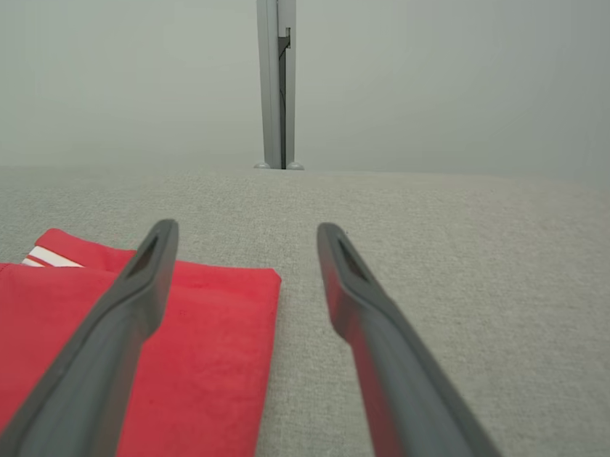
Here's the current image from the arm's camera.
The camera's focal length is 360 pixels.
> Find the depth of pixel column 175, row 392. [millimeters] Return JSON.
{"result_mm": 169}
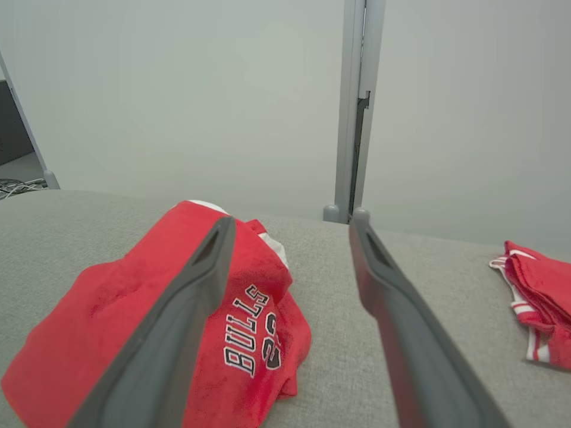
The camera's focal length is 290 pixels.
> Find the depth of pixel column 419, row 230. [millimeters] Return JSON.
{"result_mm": 645}
